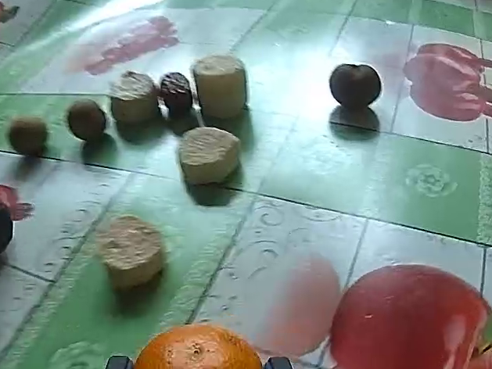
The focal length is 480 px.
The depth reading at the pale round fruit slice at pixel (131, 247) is 17.7 cm.
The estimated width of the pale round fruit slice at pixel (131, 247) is 2.4 cm.
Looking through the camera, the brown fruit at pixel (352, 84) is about 21.6 cm away.
